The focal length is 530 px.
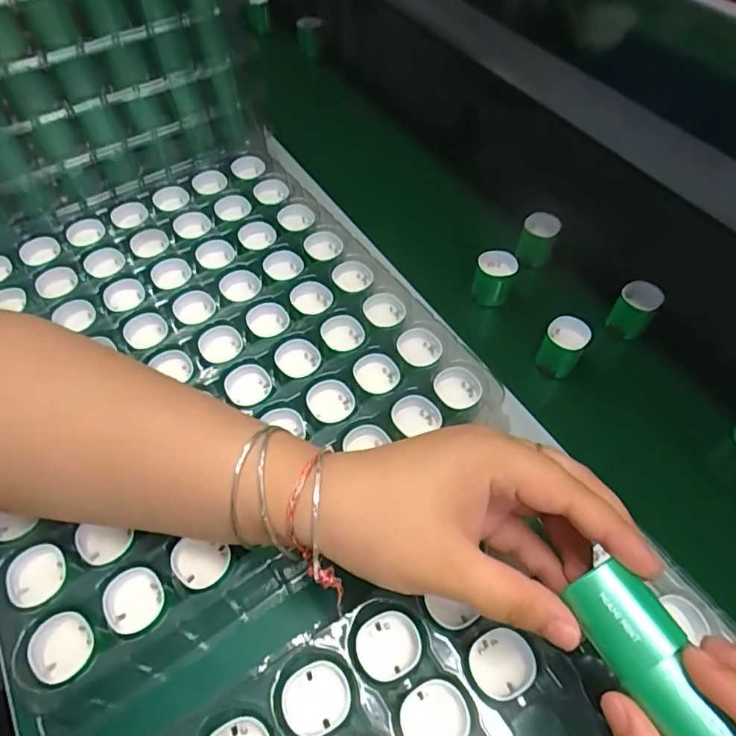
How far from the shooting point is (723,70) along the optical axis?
55.96 inches

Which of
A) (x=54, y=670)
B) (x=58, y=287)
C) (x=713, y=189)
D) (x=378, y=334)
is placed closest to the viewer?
(x=54, y=670)

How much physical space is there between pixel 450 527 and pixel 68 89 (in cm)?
40.0

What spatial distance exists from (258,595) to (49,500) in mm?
119

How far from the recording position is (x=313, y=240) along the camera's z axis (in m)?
0.410

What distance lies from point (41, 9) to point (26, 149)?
0.341ft

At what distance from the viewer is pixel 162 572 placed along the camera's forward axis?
275 millimetres

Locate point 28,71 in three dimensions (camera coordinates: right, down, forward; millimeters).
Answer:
(-227, -198, 354)

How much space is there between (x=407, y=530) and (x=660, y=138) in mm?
1192

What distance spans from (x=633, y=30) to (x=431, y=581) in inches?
59.45

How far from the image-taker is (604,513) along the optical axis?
0.205 meters

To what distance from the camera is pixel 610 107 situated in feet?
3.407

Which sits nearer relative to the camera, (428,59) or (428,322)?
(428,322)

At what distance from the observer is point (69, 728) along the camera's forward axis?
0.857 feet

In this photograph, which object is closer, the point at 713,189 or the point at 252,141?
the point at 252,141

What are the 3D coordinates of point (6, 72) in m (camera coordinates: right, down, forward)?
(-0.237, -0.194, 0.347)

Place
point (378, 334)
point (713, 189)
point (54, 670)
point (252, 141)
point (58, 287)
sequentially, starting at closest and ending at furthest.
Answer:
point (54, 670) < point (378, 334) < point (58, 287) < point (252, 141) < point (713, 189)

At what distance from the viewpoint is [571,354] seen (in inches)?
14.99

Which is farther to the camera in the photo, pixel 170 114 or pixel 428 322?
pixel 170 114

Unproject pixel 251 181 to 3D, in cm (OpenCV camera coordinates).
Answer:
(-9.8, -15.6, 44.3)

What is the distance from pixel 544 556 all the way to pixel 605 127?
3.524 ft

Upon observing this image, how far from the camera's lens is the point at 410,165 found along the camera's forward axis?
154.4 centimetres

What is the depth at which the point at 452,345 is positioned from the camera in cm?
35.2
